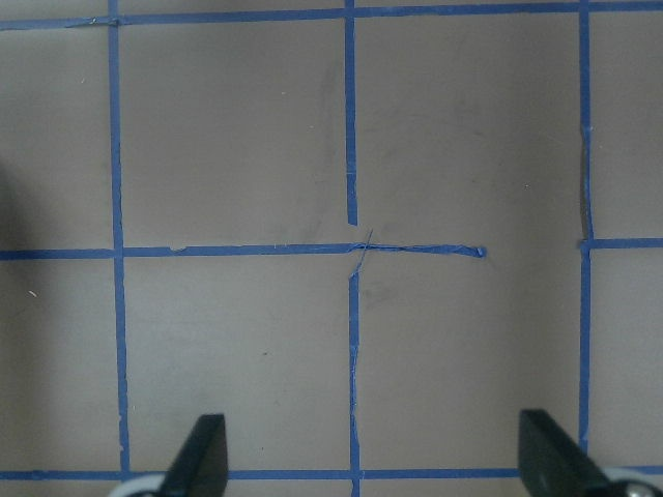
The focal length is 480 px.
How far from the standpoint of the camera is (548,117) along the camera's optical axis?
0.487m

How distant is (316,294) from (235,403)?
143 mm

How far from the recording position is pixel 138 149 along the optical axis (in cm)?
49.5

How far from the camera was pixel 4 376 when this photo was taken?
1.670 ft

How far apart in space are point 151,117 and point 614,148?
1.552 ft

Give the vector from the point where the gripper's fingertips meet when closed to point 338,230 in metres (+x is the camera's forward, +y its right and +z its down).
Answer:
(0.335, -0.007, -0.078)

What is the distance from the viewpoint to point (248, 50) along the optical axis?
0.489 metres

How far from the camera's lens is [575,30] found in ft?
1.581

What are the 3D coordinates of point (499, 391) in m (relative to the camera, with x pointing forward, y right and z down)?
(0.500, 0.174, 0.147)

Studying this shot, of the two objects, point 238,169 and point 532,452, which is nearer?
point 532,452

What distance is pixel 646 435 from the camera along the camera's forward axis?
1.637 feet

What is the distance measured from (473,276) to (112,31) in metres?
0.448

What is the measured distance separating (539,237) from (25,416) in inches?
22.53

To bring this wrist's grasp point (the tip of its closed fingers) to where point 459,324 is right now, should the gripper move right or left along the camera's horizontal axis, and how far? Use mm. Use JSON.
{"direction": "right", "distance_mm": 119}

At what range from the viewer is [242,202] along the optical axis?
1.627 feet

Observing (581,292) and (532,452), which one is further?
(581,292)

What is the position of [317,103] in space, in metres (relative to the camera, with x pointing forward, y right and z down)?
(0.490, -0.016, -0.150)

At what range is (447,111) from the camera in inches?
19.21

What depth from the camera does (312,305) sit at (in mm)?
500

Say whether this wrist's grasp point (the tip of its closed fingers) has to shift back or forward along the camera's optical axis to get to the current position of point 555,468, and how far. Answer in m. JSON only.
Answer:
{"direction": "back", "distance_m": 0.040}

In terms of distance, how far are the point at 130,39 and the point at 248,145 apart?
162 millimetres

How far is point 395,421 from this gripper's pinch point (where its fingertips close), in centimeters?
36.8

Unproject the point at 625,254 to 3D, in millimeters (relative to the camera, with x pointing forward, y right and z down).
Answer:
(491, 299, 4)

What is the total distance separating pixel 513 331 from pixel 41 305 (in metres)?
0.493

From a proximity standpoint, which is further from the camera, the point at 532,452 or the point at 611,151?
the point at 611,151
